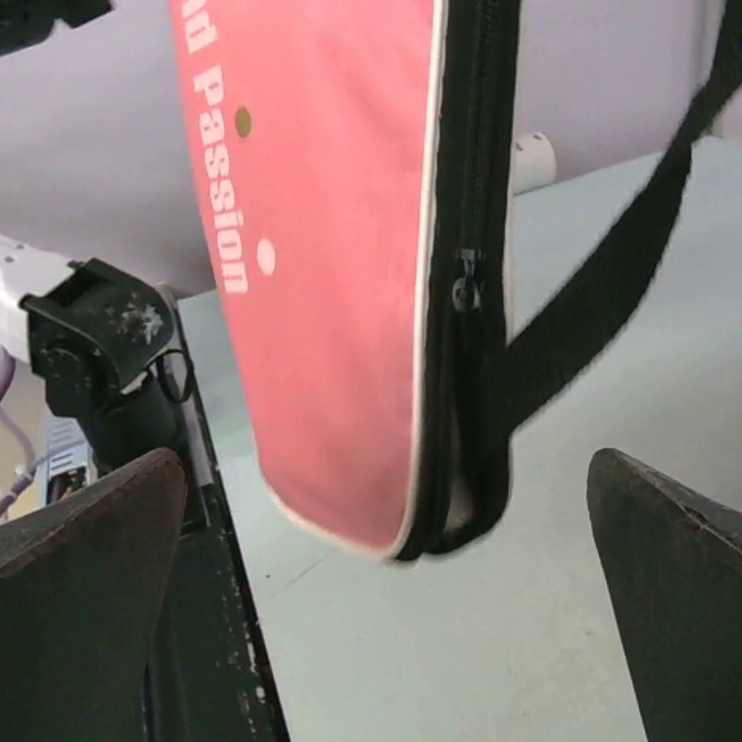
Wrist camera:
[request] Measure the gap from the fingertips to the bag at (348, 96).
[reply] The distance from the fingertips to the bag at (348, 96) is 3.5in.
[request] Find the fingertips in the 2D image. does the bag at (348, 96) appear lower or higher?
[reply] The bag at (348, 96) is higher in the 2D image.
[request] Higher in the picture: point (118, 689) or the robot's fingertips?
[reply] The robot's fingertips are higher in the picture.
